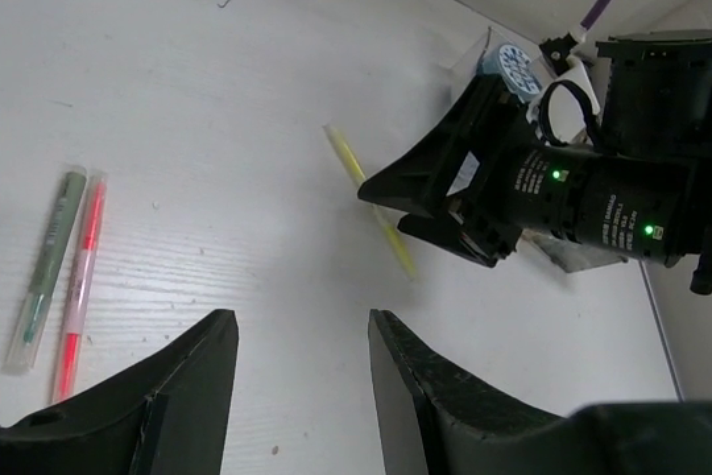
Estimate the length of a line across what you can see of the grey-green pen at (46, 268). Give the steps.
Real span ≈ 12.2 cm
Edges: (17, 370), (76, 167)
Span in pixels = √((76 − 17)² + (370 − 167)²) = 211 px
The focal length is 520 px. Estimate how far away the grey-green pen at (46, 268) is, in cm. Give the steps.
Distance = focal length × real span / span in pixels = 520 × 12.2 / 211 = 30.1 cm
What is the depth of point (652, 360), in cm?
62.7
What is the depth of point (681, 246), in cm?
26.3
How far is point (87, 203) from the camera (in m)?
0.307
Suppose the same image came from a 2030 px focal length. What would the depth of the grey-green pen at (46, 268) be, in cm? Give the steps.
Distance = focal length × real span / span in pixels = 2030 × 12.2 / 211 = 117.4 cm
